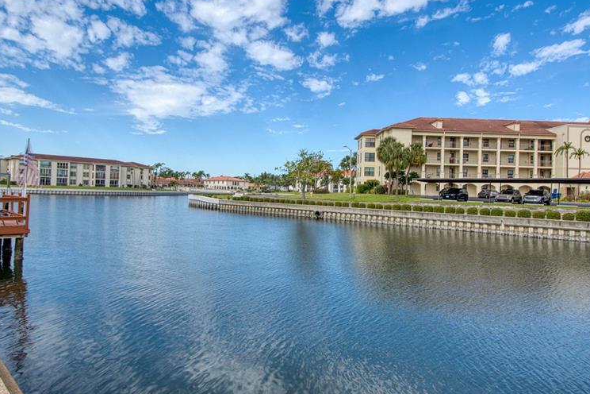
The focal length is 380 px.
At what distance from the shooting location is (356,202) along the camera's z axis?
2142 inches

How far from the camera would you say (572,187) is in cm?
6827

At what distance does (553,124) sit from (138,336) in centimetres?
9102

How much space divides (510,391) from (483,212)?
116ft

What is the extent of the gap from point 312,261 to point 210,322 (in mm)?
12312

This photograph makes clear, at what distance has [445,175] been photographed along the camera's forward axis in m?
72.7

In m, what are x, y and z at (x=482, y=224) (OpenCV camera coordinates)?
(20.01, 2.84, 41.20)

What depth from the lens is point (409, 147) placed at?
66700 mm

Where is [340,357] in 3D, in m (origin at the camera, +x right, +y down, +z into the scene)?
(1.32, 4.66, 11.46)

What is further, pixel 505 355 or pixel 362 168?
pixel 362 168

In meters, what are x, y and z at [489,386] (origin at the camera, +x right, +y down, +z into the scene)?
(5.00, 4.85, 10.23)

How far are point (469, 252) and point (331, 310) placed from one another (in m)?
18.6

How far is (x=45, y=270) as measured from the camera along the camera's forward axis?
1994cm

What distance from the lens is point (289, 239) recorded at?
3555 centimetres

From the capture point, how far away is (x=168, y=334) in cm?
1244

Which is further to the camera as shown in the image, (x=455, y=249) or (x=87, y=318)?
(x=455, y=249)

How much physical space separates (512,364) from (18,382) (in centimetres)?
1316

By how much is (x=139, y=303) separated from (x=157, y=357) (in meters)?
5.12

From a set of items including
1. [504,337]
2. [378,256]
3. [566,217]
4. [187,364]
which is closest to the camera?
[187,364]

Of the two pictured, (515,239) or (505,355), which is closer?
(505,355)

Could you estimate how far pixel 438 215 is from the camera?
4440cm

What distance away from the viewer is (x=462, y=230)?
42111 mm

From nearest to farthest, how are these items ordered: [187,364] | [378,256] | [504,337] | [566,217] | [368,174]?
[187,364] < [504,337] < [378,256] < [566,217] < [368,174]
